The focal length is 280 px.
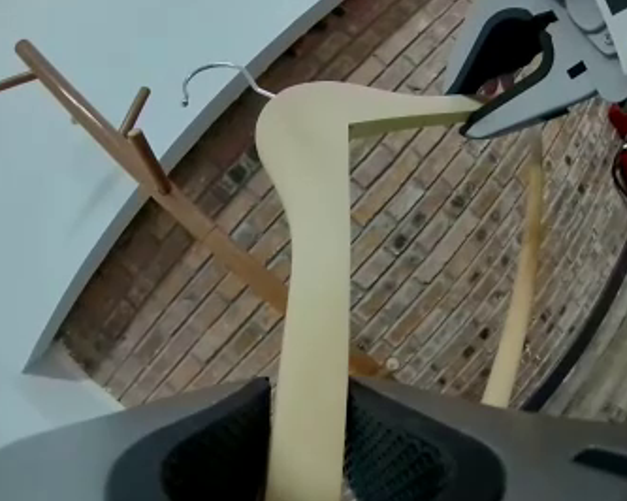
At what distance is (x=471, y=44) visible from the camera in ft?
0.535

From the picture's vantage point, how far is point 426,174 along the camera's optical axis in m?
0.690

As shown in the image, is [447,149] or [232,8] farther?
[447,149]

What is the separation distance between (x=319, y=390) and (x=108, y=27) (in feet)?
2.501

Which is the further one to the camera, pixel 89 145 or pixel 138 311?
pixel 138 311

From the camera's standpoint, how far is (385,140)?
66.8cm

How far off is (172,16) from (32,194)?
0.489 meters

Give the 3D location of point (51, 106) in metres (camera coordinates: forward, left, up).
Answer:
(0.428, 0.559, 0.313)

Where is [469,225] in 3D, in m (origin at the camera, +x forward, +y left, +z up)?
(0.720, -0.422, 0.067)

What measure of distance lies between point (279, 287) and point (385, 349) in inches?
19.38

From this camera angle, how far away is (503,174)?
28.30 inches

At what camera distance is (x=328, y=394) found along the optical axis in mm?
89

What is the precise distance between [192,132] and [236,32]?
222mm

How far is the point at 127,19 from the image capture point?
42.7 cm

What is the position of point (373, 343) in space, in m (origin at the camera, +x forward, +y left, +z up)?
(0.725, -0.160, -0.245)

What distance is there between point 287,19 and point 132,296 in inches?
29.20

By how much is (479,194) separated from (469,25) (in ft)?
2.131

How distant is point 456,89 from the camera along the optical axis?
0.184 meters

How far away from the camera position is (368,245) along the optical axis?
69.1 centimetres

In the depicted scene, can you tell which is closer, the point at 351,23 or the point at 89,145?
the point at 89,145

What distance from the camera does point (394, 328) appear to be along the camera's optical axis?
2.384 ft
